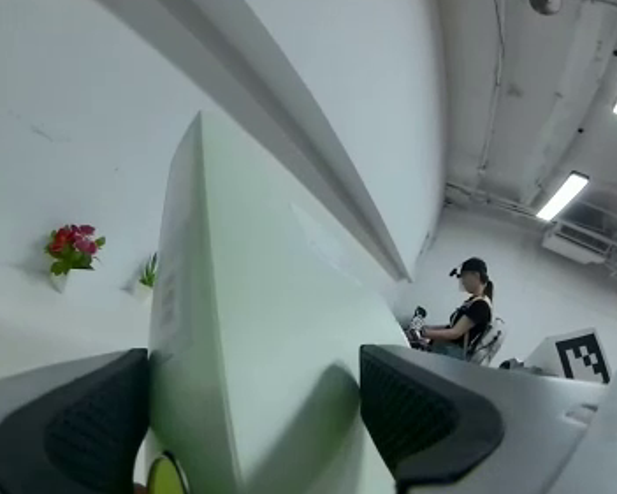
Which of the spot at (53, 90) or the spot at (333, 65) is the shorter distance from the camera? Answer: Looks like the spot at (53, 90).
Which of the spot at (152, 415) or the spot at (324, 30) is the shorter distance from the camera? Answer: Looks like the spot at (152, 415).
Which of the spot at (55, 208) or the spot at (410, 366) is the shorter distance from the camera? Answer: Looks like the spot at (410, 366).
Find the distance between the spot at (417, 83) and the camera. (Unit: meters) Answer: About 1.513 metres.
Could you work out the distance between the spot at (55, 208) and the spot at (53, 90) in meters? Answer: They're about 0.249 metres apart.
